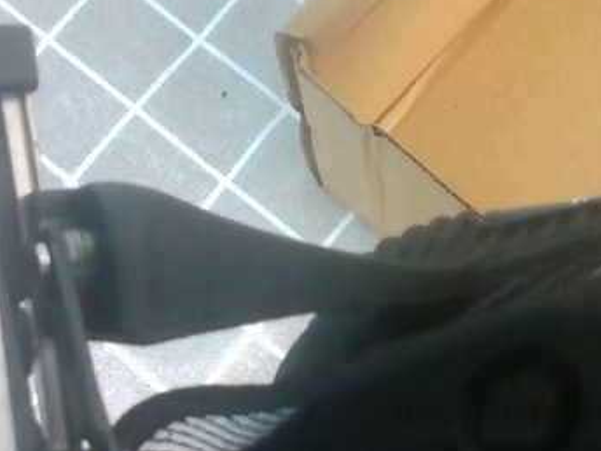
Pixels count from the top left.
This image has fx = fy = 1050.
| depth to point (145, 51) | 43.9 cm |
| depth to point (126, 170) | 42.5 cm |
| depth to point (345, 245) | 40.9 cm |
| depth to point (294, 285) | 15.6 cm |
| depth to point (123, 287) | 14.1 cm |
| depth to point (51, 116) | 43.4 cm |
